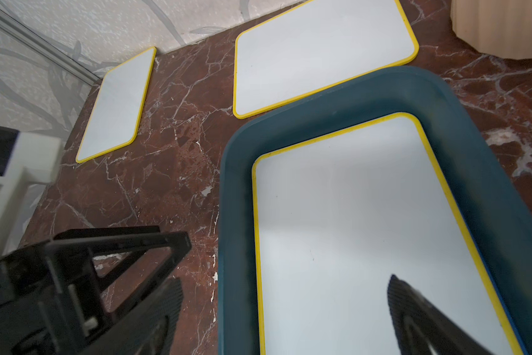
Question: Which side would I find the storage box at <315, 101> on relative to my fingers, left or right?
Answer: Right

Question: What is the up/down distance the TCP must travel in the tool frame to align with the storage box at <315, 101> (cm)?
Answer: Up 4.1 cm

Question: Tell me how far into the scene the storage box at <315, 101> sits, measured from the camera. Use cm.
Answer: 25.2 cm

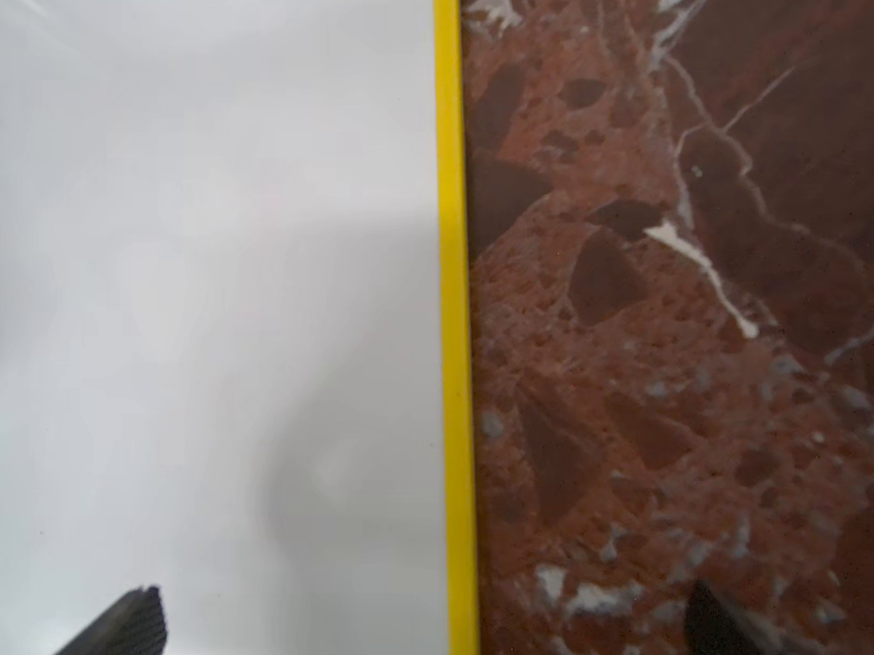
Question: Which side would I find the whiteboard at <169, 242> on relative to my fingers, left or right?
Answer: Left

Question: What is the up/down distance the TCP must travel in the tool frame to align with the whiteboard at <169, 242> (cm)?
Answer: Up 3.7 cm

Question: Tell me how far into the scene the whiteboard at <169, 242> sits, measured from the camera. Use cm.
Answer: 14.7 cm

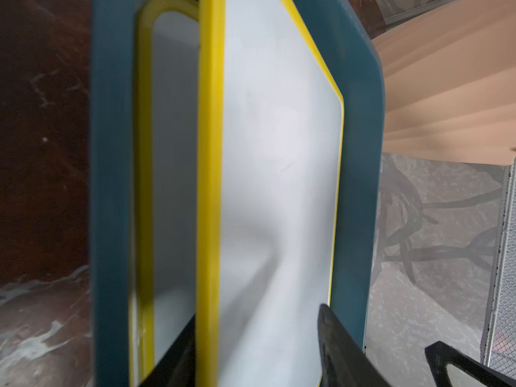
Question: Which side would I find the peach pot at <461, 81> on relative to my fingers, left or right?
Answer: Right

Question: What is the up/down distance the TCP must travel in the tool frame to align with the whiteboard at <274, 149> (cm)?
Answer: Up 5.9 cm

Question: Tell me how far into the scene the peach pot at <461, 81> sits, measured from the camera. Use cm.
Answer: 22.8 cm

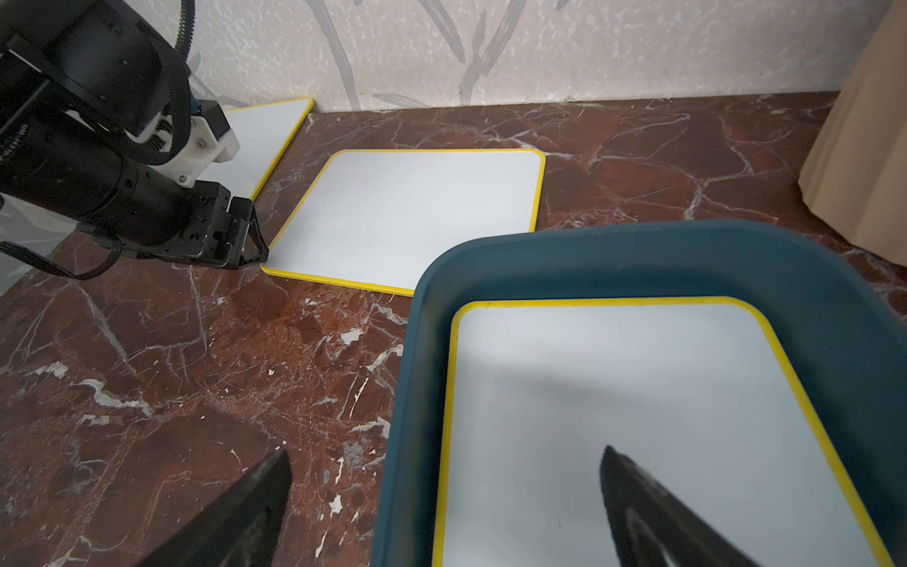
Question: Which side would I find the dark teal plastic storage box at <638, 255> on relative to my fingers, left or right?
Answer: Right

Question: What is the up/down distance the TCP must travel in the tool frame to align with the dark teal plastic storage box at <638, 255> (cm)?
Answer: Up 0.4 cm

Question: Tell me how far into the scene the dark teal plastic storage box at <638, 255> sits, measured from the camera. Use cm.
Answer: 22.7 cm

